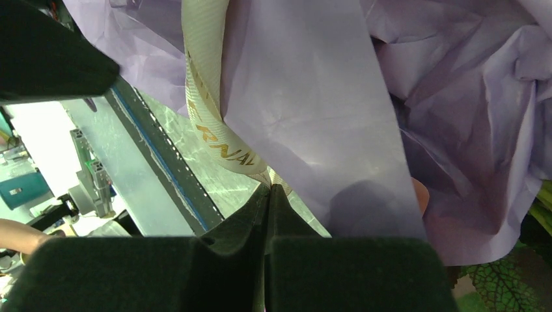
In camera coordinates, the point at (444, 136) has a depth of nine centimetres.
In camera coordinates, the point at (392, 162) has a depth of six centimetres.
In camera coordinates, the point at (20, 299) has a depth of three centimetres.
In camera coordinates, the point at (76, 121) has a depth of eighty-one centimetres.
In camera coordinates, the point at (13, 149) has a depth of two hundred forty-nine centimetres.
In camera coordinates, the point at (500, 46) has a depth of seven centimetres.
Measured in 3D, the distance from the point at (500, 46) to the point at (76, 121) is ninety-nine centimetres.
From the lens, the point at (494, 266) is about nine centimetres away.
